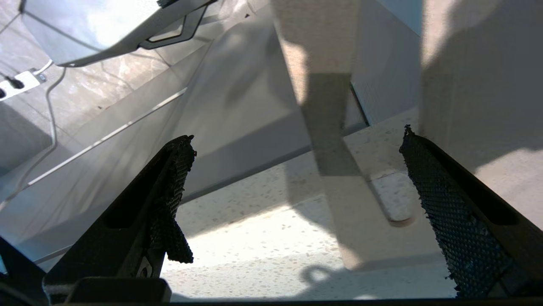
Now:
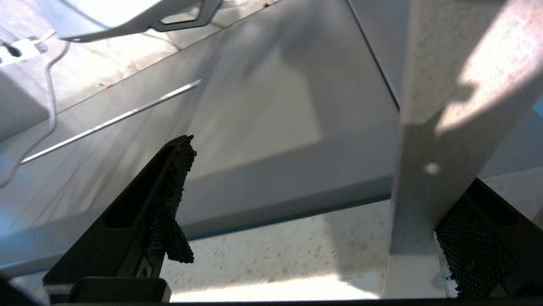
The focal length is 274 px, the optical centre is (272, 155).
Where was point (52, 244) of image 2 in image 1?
[55, 244]
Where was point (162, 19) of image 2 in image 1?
[150, 38]
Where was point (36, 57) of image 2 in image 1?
[37, 87]
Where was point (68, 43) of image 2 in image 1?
[64, 70]
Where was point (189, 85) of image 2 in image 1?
[177, 93]
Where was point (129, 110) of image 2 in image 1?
[124, 123]
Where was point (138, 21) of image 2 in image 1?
[127, 41]
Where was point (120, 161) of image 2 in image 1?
[116, 166]
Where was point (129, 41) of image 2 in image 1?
[122, 62]
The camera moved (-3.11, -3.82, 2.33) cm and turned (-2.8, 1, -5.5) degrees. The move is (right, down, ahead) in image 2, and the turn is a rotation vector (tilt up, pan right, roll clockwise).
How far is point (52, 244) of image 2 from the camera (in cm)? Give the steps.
Match in image 1: (55, 244)
Lens distortion: small
Corrected for the turn = (55, 244) rotated by (2.8, -1, 5.5) degrees = (43, 209)
Disparity in y = 209 - 244 = -35 px
Pixels from centre = 209 - 155 = 54 px
Depth = (focal length × move down - pixels from centre × move ahead) / disparity = (274 × (-3.82) - 54 × 2.33) / (-35) = (-1046.68 - 125.82) / (-35) = -1172.5 / (-35) = 33.5 cm
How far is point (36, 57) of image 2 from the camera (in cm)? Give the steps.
Match in image 1: (37, 87)
Lens distortion: small
Corrected for the turn = (37, 87) rotated by (2.8, -1, 5.5) degrees = (33, 48)
Disparity in y = 48 - 57 = -9 px, too small to triangulate
Depth by eye ≈ 93.0 cm
